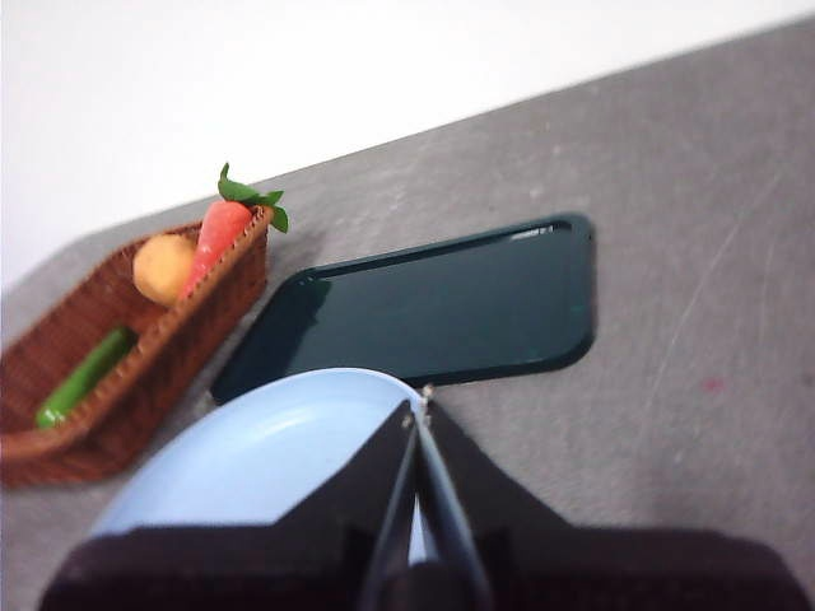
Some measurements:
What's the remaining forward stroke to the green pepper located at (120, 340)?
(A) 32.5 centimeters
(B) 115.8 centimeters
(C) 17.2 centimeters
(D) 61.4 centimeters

A

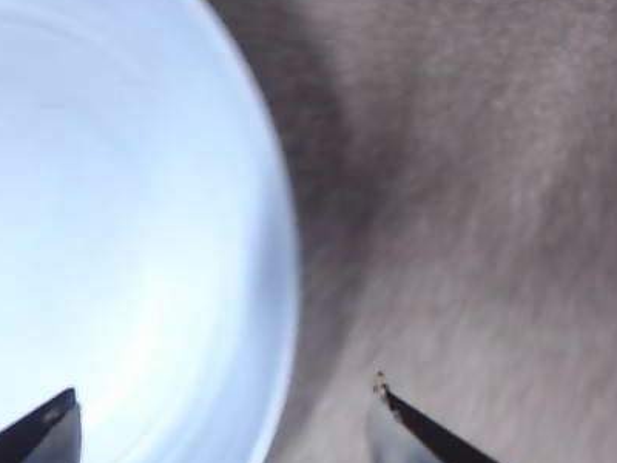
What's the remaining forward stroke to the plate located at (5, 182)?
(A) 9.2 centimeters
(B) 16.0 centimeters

A

